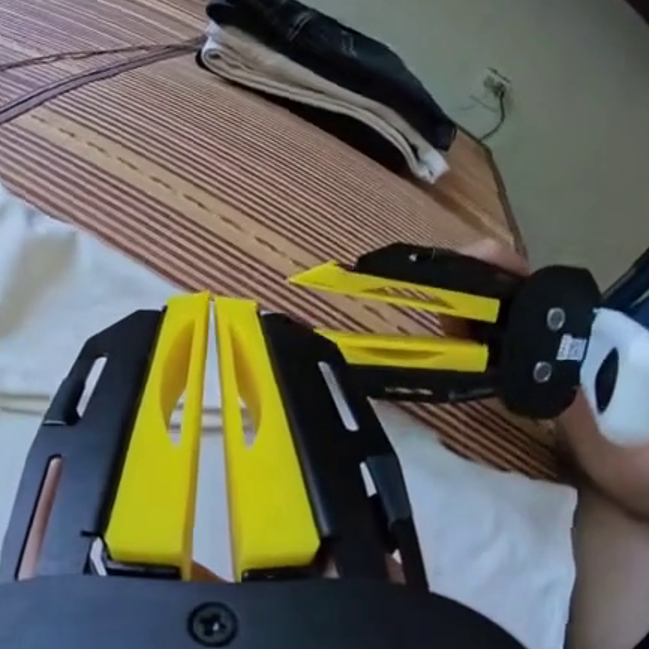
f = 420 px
Query: please estimate depth for the spot at 110,0
Result: 86.6 cm
Query: Estimate the camera's range to the spot at 558,246.
Result: 215.8 cm
Query: Depth to the spot at 405,2, please.
Result: 155.7 cm
Query: Estimate the distance that separates the spot at 432,204 and the spot at 558,246.
Result: 160.6 cm
